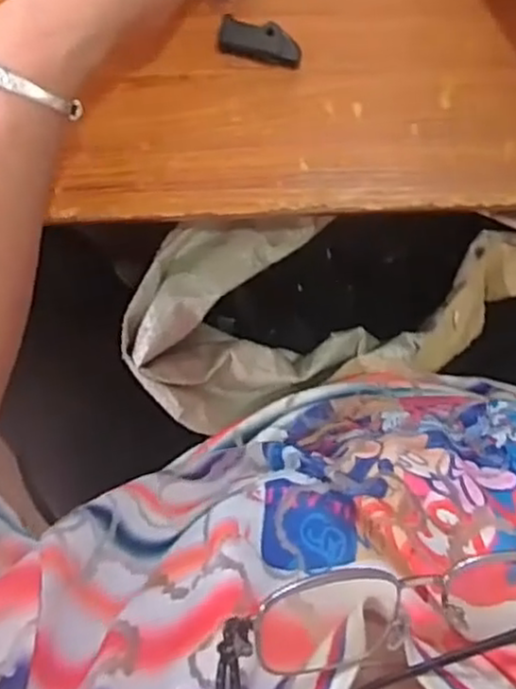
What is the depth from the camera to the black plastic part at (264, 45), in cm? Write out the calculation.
Edge pixels: (217, 34), (301, 50)
Physical size across the view ≈ 5.2 cm
Size in pixels = √((301 − 217)² + (50 − 34)²) = 86 px
Focal length ≈ 700 px
Depth = focal length × physical size / size in pixels = 700 × 5.2 / 86 = 42.3 cm
